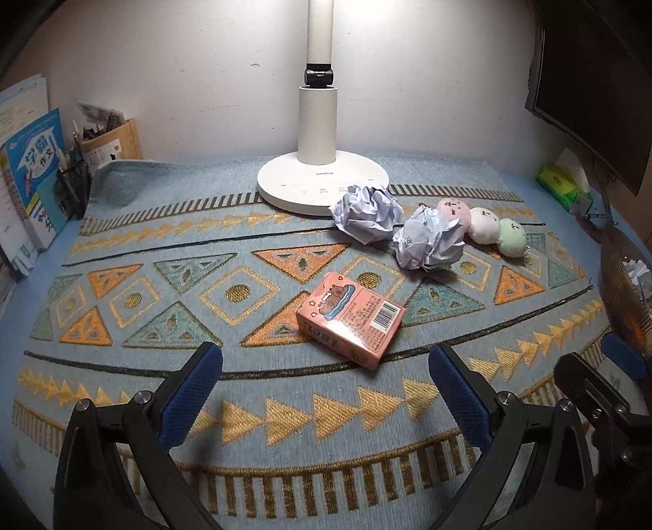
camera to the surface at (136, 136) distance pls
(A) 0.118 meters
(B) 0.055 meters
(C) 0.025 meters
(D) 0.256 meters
(D)
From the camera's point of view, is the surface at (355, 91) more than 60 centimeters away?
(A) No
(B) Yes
(A)
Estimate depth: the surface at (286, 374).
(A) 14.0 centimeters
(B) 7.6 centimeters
(A)
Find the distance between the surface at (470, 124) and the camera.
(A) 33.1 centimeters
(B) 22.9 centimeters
(A)
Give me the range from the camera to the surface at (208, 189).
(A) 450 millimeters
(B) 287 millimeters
(B)
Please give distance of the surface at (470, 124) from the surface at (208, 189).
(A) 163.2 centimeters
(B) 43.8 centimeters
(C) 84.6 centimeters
(B)
